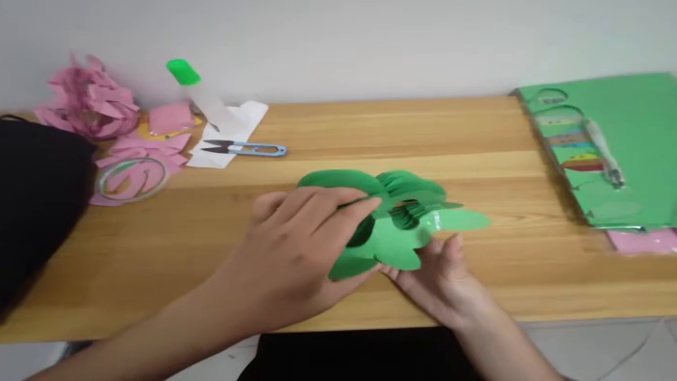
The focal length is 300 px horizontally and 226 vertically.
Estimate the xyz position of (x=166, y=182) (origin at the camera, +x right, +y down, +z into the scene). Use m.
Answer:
(-0.211, -0.013, 0.401)

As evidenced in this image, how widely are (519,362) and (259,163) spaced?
371 millimetres

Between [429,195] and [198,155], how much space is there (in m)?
0.316

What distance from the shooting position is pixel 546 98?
1.333 ft

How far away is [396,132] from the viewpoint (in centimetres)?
41.7

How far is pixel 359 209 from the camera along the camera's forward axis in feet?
0.667

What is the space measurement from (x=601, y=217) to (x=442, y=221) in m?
0.187

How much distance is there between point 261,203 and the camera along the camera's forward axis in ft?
0.676

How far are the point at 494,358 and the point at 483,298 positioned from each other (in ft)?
0.191

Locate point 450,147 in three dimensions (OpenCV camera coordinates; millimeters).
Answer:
(151, -77, 392)

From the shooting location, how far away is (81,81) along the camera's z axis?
381 mm

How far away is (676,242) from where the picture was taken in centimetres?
29.0

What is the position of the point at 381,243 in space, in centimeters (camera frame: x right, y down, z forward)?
(3.7, 5.8, 25.3)

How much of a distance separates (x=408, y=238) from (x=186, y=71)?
32.3 cm

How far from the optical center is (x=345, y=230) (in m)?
0.189

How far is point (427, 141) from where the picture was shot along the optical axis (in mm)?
403

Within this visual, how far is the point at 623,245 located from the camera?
297mm

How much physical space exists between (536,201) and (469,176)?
0.278 feet
